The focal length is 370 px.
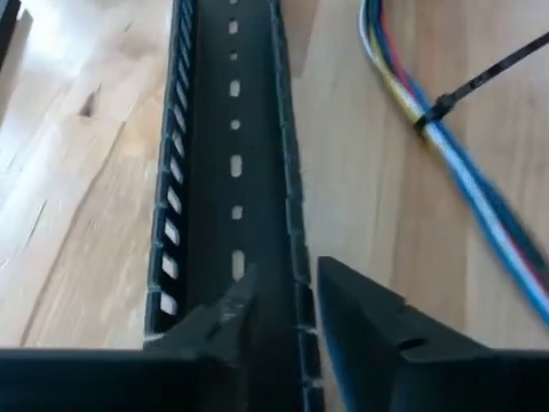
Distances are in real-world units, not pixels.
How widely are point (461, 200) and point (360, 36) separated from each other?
11.5 cm

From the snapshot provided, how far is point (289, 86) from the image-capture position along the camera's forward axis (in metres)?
0.199

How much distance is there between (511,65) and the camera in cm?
20.7

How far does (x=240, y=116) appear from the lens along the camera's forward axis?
182 mm

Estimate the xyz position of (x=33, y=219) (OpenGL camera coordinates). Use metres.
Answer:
(-0.119, -0.006, -0.175)

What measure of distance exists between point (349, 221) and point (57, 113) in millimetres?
172

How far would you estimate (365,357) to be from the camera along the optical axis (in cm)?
7.4

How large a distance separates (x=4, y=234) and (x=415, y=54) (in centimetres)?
23.8

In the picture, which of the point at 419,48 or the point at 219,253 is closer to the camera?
the point at 219,253

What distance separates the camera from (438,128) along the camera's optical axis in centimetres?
18.3

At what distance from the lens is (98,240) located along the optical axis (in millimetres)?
170

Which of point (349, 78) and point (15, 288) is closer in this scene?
point (15, 288)

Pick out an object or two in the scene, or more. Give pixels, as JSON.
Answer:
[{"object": "toothed side wall", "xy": [289, 258]}, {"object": "black zip tie", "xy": [436, 111]}]

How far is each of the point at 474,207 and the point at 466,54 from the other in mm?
98

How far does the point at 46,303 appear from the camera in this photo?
157 millimetres

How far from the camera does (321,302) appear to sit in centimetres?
10.1

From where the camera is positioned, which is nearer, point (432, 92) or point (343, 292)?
point (343, 292)

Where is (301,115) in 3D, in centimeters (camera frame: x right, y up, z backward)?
(1.4, 4.8, -19.8)
